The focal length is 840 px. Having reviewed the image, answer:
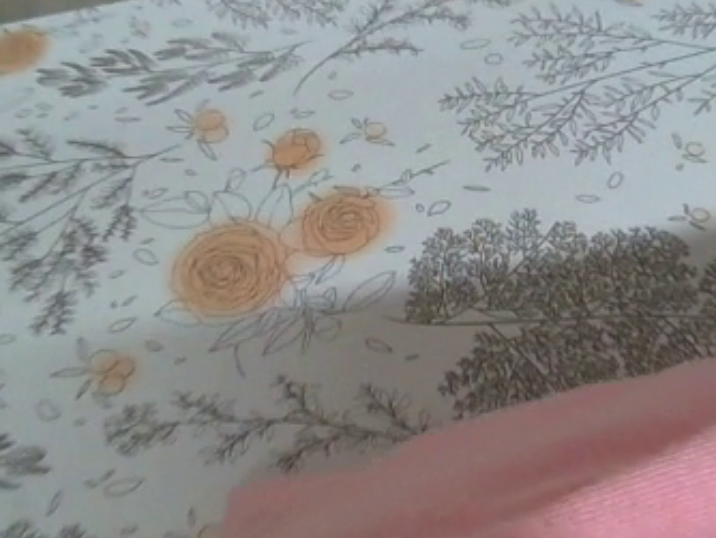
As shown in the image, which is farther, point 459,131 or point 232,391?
point 459,131

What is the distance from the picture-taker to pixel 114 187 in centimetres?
31.0

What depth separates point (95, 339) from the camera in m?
0.271

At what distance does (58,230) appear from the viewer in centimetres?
30.1

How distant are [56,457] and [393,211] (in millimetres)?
137

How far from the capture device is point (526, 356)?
25.4 cm

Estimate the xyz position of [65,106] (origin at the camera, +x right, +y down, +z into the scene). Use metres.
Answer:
(-0.117, -0.065, 0.339)

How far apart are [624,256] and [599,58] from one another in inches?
3.59

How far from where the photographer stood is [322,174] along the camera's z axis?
30.4 centimetres

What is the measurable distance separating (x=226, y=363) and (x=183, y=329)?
21 millimetres

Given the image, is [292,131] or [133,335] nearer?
[133,335]

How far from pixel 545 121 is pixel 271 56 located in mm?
112

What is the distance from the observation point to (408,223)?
28.8 centimetres

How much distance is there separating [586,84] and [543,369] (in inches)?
4.77

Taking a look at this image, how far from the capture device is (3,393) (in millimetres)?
262

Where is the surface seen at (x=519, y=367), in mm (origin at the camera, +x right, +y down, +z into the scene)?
(49, 30, 252)

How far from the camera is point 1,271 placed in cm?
29.2

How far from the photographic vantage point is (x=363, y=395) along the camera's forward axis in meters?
0.251

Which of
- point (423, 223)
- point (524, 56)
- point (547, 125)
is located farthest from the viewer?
point (524, 56)

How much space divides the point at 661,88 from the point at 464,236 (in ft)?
0.317

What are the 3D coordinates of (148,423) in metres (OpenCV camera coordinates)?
(-0.064, 0.047, 0.251)

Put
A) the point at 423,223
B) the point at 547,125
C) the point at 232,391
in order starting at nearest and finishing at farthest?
the point at 232,391
the point at 423,223
the point at 547,125

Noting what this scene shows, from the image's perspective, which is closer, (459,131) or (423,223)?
(423,223)
